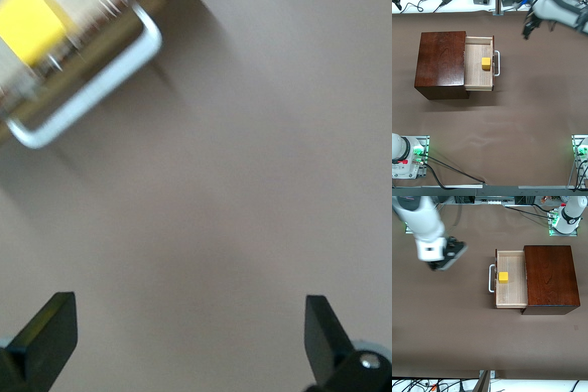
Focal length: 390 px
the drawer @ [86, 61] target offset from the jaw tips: left 11 centimetres, up 13 centimetres, forward 21 centimetres
